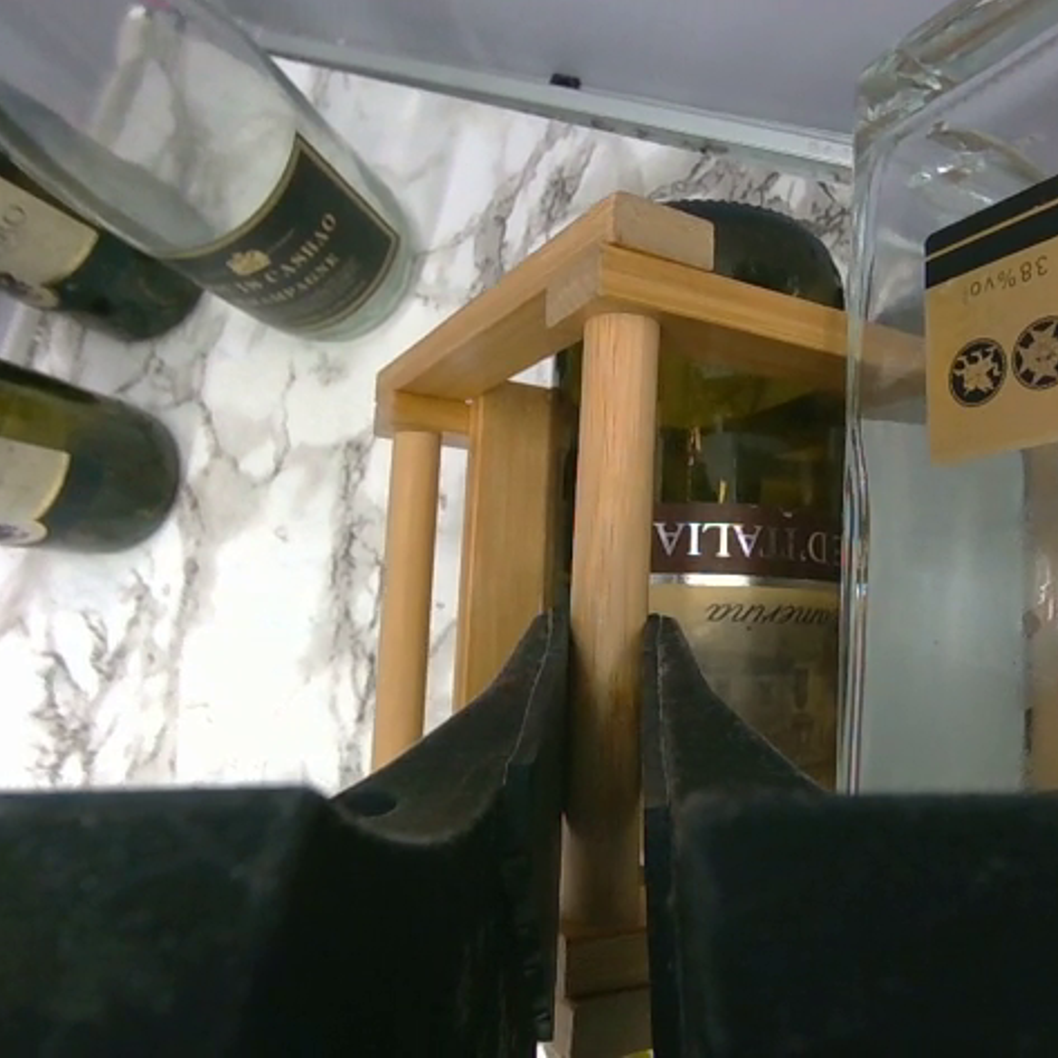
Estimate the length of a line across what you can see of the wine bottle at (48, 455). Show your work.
Physical size ≈ 6.7 cm
Edge pixels: (39, 543), (57, 381)
Apparent size = sqrt((57 - 39)^2 + (543 - 381)^2) = 163 px
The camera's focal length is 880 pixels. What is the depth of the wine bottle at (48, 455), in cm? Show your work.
Distance = focal length * physical size / apparent size = 880 * 6.7 / 163 = 36.2 cm
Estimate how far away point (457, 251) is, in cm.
40.5
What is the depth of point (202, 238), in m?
0.299
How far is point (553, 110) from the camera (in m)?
0.416
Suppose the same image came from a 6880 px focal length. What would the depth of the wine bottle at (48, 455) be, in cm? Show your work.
Distance = focal length * physical size / apparent size = 6880 * 6.7 / 163 = 282.8 cm
